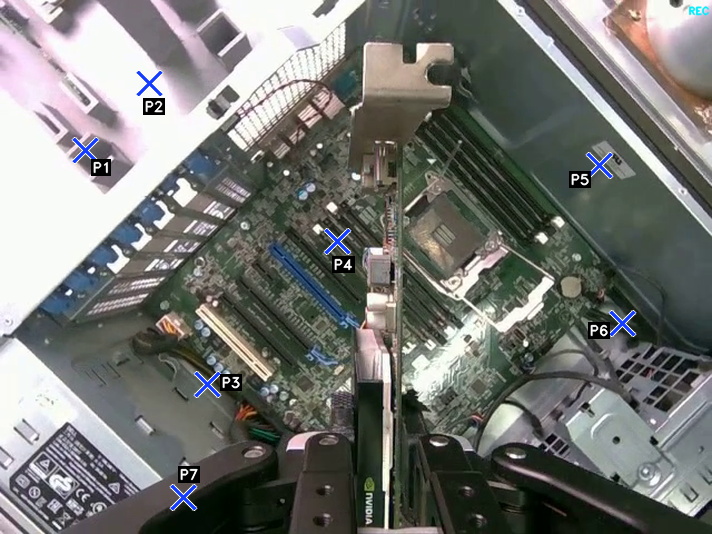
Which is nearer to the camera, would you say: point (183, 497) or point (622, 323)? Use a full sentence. From the camera's viewpoint, the closer of point (183, 497) and point (622, 323) is point (183, 497).
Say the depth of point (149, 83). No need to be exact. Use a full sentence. Point (149, 83) appears at a camera distance of 0.40 metres.
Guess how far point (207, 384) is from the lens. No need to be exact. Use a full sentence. Point (207, 384) sits 0.38 metres from the camera.
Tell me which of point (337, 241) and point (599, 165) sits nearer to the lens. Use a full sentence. Of point (337, 241) and point (599, 165), nearest the camera position is point (599, 165).
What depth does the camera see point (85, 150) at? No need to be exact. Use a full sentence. The camera depth at point (85, 150) is 0.36 metres.
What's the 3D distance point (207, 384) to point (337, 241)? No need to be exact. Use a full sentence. The real-world distance between point (207, 384) and point (337, 241) is approximately 0.17 metres.
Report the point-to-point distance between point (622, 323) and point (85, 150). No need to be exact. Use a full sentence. A straight line from point (622, 323) to point (85, 150) would be 0.51 metres long.
